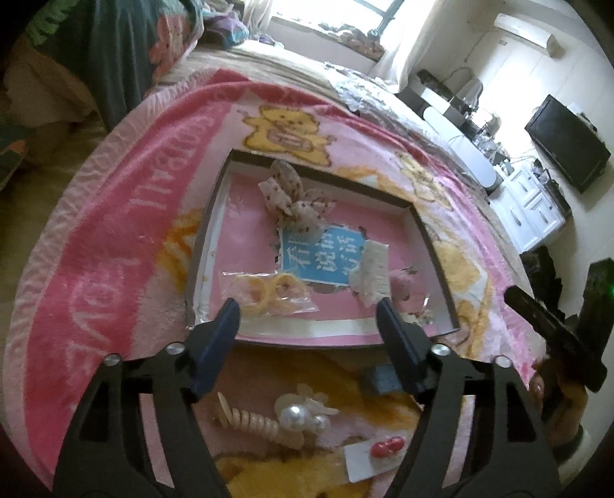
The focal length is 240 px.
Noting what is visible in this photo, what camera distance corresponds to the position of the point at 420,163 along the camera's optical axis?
0.649 m

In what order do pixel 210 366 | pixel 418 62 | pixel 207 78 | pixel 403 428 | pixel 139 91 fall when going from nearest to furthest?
pixel 210 366
pixel 403 428
pixel 139 91
pixel 207 78
pixel 418 62

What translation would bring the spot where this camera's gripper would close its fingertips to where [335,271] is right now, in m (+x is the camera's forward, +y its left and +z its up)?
(0.133, -0.034, 0.005)

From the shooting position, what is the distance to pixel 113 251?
173 mm

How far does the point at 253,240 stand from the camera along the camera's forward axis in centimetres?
24.6

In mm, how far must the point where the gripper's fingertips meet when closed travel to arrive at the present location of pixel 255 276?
88

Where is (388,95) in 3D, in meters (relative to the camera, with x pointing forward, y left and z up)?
(1.327, -0.571, 1.030)

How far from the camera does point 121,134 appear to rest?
22.3 centimetres

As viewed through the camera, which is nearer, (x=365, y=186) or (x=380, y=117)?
(x=365, y=186)

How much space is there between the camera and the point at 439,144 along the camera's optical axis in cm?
98.1

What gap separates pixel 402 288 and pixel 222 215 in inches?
8.62

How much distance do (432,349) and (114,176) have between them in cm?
34.0

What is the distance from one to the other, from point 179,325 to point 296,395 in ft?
0.361

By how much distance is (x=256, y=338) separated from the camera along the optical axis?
0.615ft

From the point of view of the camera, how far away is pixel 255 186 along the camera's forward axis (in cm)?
29.2

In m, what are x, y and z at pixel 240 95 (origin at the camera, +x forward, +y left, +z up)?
(0.428, 0.143, 0.325)

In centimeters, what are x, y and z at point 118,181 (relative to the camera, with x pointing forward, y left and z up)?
(21.2, 22.8, 7.6)

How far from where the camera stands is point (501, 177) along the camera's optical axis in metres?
1.275

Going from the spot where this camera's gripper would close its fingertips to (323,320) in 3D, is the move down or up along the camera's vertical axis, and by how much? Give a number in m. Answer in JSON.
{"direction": "down", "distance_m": 0.039}

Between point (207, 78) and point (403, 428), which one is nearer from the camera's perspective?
point (403, 428)

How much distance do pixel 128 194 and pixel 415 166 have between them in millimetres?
667

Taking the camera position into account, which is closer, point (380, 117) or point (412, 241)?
point (412, 241)

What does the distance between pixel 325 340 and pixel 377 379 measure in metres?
0.063

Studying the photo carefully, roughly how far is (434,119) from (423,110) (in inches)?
9.35

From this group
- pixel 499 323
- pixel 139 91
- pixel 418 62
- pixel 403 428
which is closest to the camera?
pixel 403 428

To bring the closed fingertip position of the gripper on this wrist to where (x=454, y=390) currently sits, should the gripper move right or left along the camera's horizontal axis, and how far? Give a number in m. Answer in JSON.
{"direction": "right", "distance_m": 0.046}

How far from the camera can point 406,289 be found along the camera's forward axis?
256 millimetres
